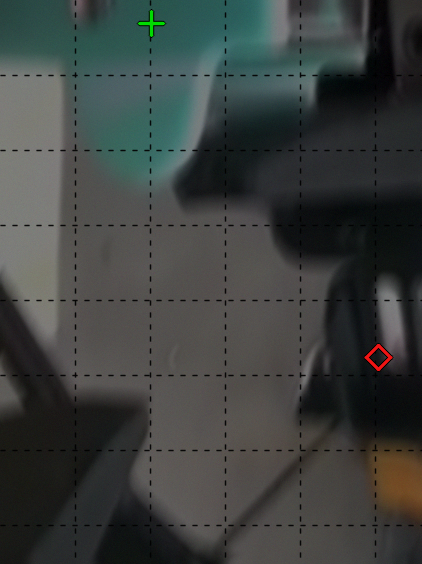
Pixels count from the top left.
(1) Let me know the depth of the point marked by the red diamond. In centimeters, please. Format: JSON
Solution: {"estimate_cm": 19.4}
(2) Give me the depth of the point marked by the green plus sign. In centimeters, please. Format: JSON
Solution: {"estimate_cm": 7.5}
